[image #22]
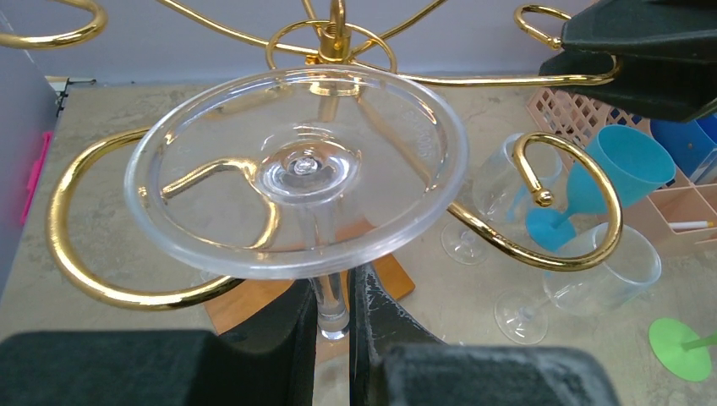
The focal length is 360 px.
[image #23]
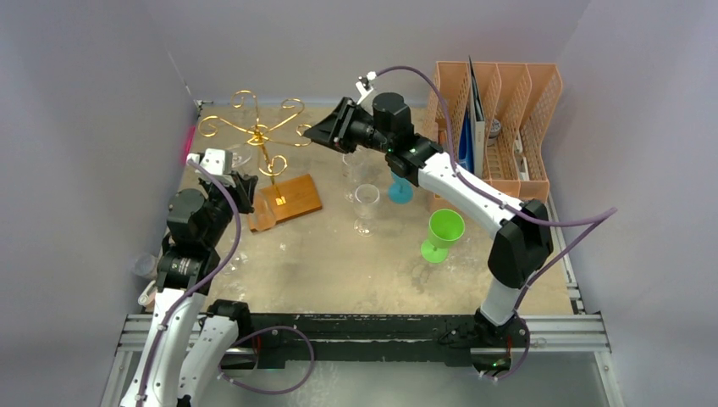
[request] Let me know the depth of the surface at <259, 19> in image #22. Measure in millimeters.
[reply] 562
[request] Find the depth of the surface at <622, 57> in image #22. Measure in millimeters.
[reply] 183
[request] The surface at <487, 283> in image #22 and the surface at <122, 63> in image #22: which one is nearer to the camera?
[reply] surface at <487, 283> in image #22
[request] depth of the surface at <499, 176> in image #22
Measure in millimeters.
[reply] 351
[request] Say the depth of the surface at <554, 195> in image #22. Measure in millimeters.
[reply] 555
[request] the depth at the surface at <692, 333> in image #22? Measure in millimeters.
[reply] 459
